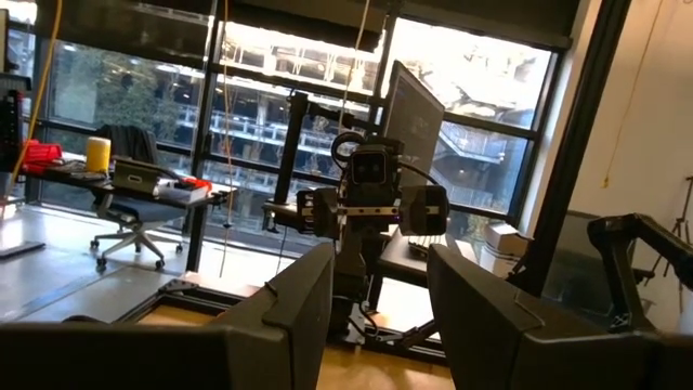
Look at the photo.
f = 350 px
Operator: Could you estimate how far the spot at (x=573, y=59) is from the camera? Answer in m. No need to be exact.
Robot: 3.1 m
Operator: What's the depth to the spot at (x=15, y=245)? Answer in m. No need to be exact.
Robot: 2.6 m
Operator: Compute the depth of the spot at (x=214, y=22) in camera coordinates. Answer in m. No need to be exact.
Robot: 3.3 m
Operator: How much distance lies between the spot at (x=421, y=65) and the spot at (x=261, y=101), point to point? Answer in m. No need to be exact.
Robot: 1.6 m
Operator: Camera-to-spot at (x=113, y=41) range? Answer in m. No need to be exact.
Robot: 3.4 m
